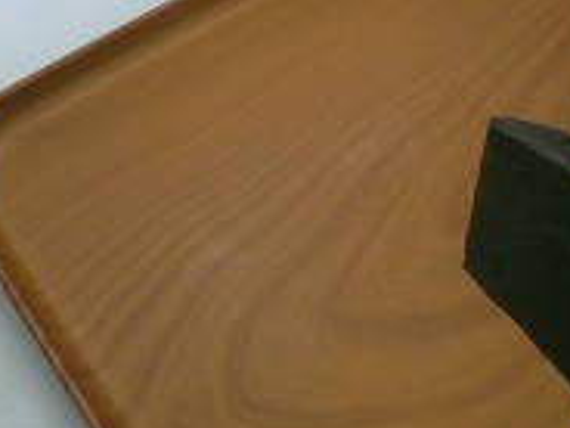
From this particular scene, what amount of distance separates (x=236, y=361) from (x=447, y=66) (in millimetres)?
137

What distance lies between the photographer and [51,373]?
19.2 centimetres

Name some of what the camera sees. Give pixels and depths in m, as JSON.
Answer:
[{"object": "tray", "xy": [326, 184], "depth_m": 0.230}]

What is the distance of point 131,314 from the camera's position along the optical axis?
20.1cm

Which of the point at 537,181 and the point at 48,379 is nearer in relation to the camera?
the point at 537,181

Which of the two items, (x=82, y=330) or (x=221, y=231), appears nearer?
(x=82, y=330)

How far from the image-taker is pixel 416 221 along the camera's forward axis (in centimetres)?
22.8

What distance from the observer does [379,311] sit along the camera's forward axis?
0.698ft

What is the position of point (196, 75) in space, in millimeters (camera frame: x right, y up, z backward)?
(-33, 51, -244)

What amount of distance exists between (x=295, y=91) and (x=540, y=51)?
0.097 meters

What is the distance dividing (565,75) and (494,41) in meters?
0.028

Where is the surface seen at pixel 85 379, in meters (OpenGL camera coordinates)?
(-0.057, -0.048, -0.190)

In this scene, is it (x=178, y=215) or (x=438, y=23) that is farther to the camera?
(x=438, y=23)

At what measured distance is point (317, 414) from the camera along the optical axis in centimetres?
19.6

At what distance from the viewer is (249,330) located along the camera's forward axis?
8.03 inches

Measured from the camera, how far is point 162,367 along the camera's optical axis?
0.195 m

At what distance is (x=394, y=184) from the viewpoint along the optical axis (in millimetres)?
234

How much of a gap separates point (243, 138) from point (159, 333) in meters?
0.075
